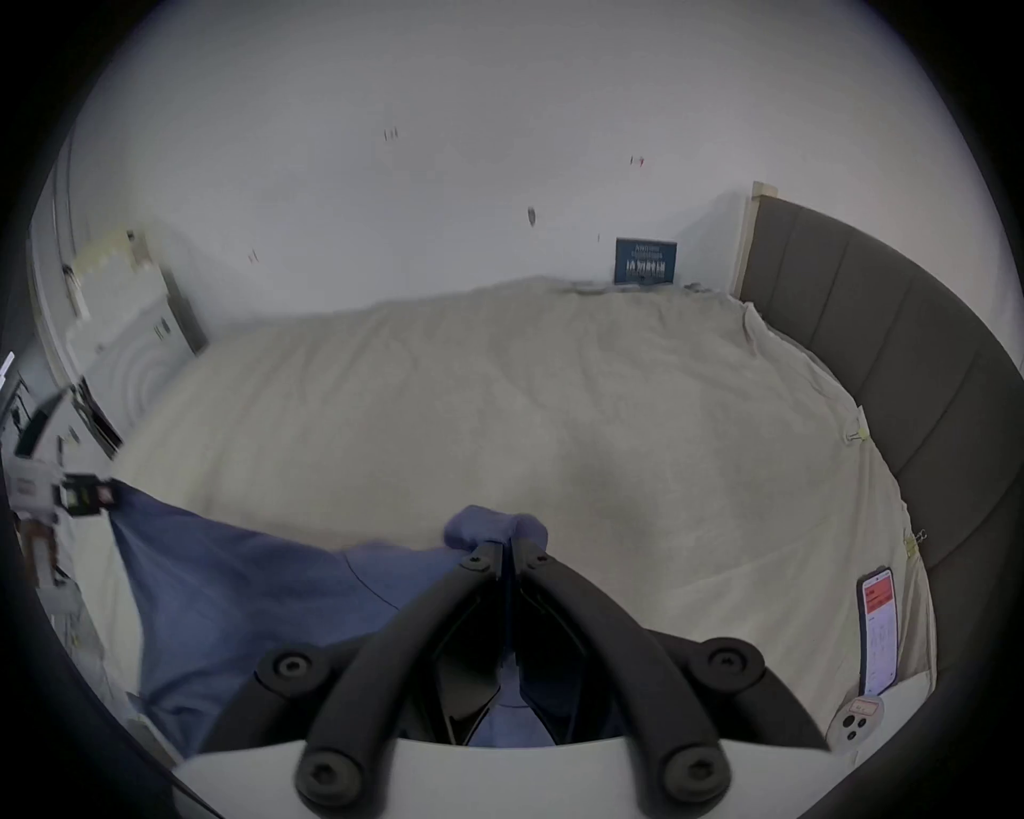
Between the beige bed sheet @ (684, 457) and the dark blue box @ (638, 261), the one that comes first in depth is the beige bed sheet.
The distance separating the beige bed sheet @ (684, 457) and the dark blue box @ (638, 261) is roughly 634 mm.
